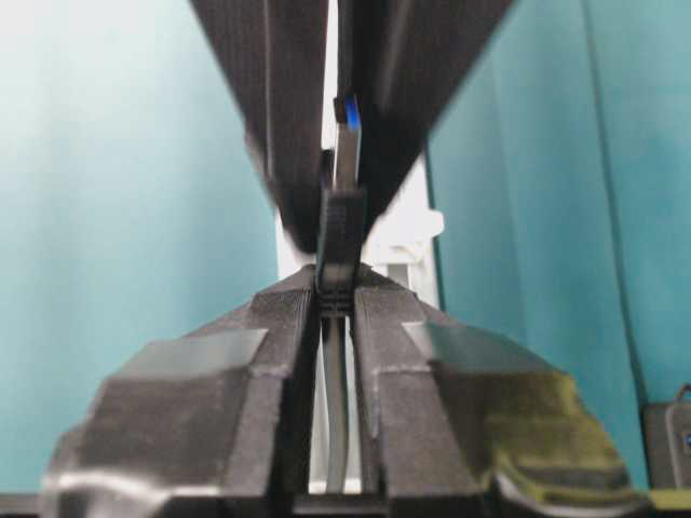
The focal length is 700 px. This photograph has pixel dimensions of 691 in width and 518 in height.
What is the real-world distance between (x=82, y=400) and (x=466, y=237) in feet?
0.55

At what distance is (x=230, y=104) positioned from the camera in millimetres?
290

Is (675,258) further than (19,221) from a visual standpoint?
Yes

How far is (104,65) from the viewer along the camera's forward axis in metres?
0.29

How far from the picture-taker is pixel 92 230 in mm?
277

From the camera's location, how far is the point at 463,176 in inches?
11.98

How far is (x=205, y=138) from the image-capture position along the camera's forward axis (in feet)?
0.94

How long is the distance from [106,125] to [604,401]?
0.23 meters

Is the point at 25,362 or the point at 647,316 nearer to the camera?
the point at 25,362

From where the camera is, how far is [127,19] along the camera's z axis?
0.29 m

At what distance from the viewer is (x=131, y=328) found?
273 mm

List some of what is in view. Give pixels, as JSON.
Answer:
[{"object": "USB cable", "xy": [341, 255]}]

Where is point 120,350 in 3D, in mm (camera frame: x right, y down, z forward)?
(-87, 29, 272)

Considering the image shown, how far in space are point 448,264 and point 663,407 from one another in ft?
0.34

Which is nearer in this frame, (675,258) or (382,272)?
(382,272)

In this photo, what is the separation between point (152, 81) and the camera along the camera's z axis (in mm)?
287

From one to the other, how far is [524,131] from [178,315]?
0.560ft

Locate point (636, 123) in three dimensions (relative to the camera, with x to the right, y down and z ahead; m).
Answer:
(0.133, -0.070, 0.319)
